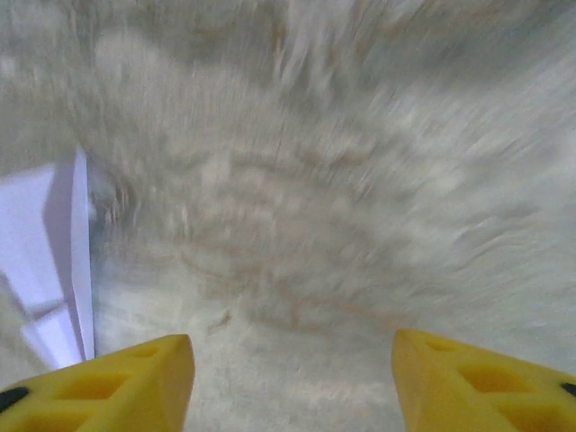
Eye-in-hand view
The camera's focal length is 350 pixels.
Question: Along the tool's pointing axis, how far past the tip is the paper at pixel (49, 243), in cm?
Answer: 16.4 cm.

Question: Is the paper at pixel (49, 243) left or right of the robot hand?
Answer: Left.

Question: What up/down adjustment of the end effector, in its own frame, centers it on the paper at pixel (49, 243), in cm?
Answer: Down 6.1 cm.

